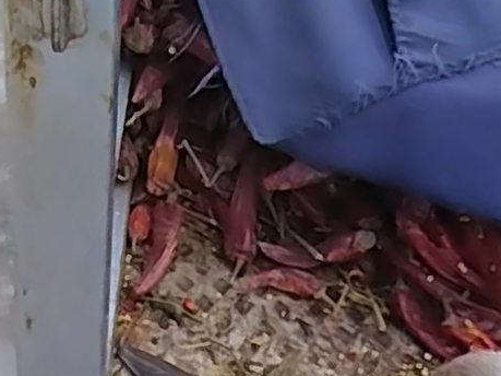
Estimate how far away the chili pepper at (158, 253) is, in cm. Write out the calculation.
Edges: (168, 200), (147, 292)
True size ≈ 7.0 cm
Size in the image = sqrt((168 - 147)^2 + (292 - 200)^2) = 94 px
Focal length ≈ 720 px
Distance from the camera = focal length * true size / size in the image = 720 * 7.0 / 94 = 53.6 cm
